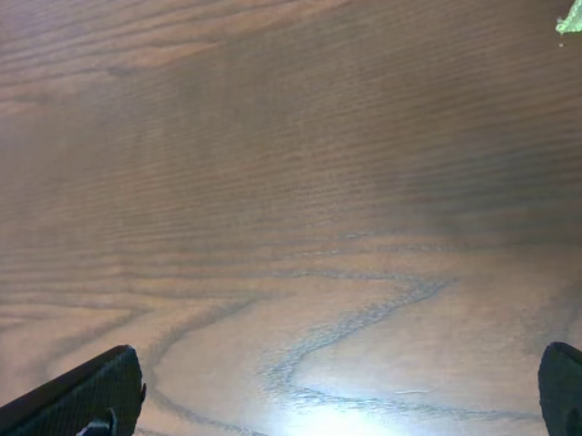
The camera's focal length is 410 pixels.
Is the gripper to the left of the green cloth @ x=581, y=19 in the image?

yes

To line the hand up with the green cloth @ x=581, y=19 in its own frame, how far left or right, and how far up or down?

Move 0.121 meters to the right and 0.081 meters up.

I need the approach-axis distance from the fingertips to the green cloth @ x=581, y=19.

Looks like 0.154 meters.

